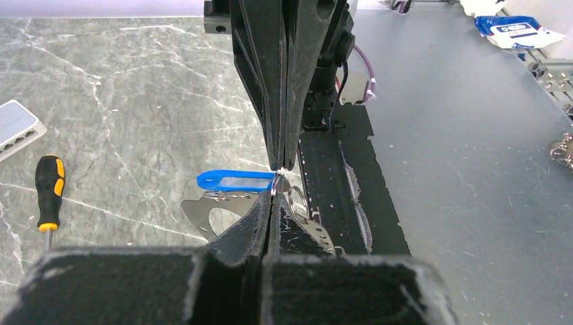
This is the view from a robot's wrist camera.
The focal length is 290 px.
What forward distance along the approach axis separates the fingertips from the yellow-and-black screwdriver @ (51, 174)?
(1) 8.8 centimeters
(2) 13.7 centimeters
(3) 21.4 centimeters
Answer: 2
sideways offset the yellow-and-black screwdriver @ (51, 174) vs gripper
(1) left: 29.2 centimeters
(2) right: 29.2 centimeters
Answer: 1
